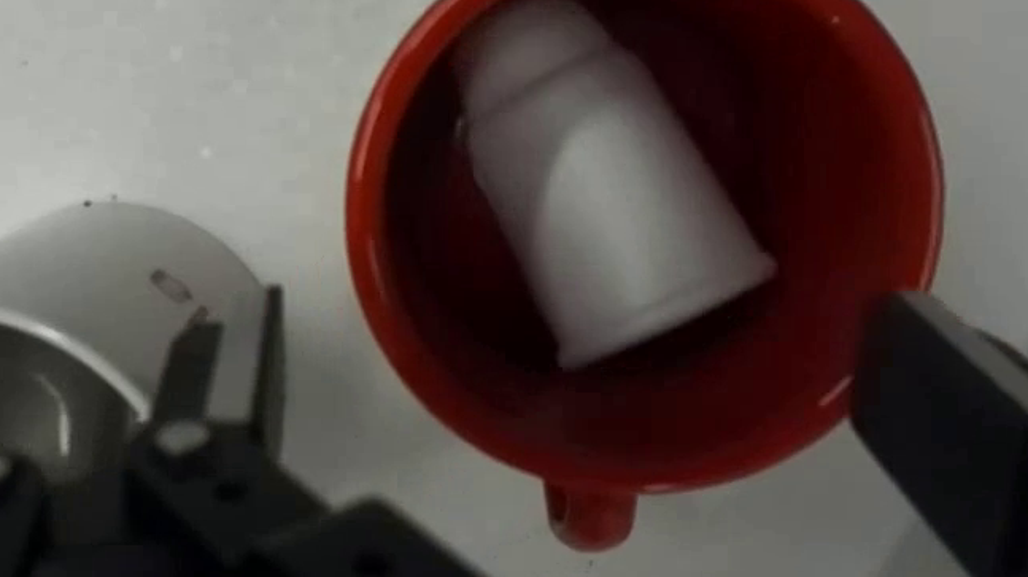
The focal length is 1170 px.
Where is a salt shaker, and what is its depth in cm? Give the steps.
Location: (609, 186)
Endpoints: (492, 214), (678, 120)
Apparent size = sqrt((678 - 492)**2 + (214 - 120)**2) = 208 px
Real size ~ 3.9 cm
Distance = focal length * real size / apparent size = 1170 * 3.9 / 208 = 21.9 cm
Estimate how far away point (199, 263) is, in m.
0.243
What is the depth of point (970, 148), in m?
0.256
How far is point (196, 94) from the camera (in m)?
0.268
